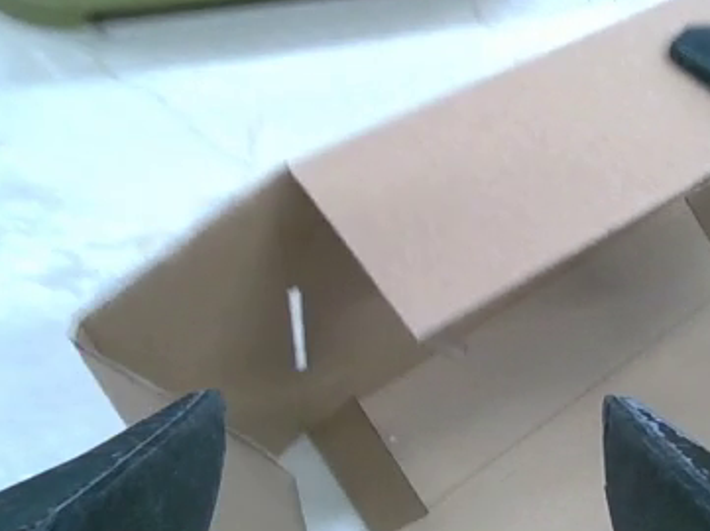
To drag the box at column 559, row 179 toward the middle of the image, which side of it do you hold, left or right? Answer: left
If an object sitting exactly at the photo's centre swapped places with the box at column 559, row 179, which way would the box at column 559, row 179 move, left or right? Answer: left
